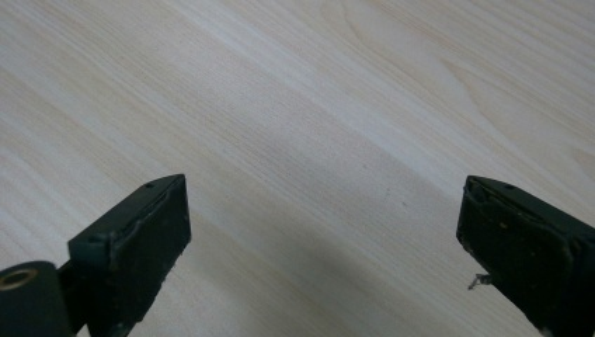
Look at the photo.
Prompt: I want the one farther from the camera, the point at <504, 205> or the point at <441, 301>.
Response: the point at <441, 301>

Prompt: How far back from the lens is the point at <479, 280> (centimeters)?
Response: 14.1 cm

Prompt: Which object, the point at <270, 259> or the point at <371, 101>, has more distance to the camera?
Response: the point at <371, 101>

